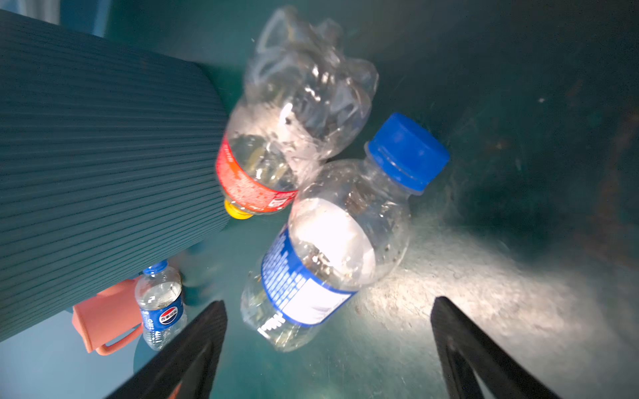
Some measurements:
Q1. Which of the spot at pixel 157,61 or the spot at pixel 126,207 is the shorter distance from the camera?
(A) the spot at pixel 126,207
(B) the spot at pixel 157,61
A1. (A)

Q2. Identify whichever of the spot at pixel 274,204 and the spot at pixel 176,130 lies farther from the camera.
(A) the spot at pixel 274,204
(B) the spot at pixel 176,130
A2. (B)

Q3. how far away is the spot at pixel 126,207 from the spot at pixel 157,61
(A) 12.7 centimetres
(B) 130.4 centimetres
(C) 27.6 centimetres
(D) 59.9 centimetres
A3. (A)

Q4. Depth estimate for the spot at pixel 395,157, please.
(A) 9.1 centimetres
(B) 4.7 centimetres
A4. (A)

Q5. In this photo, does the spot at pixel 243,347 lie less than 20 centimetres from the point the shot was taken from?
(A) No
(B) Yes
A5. (A)

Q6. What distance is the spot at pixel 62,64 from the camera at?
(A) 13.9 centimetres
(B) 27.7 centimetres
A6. (A)

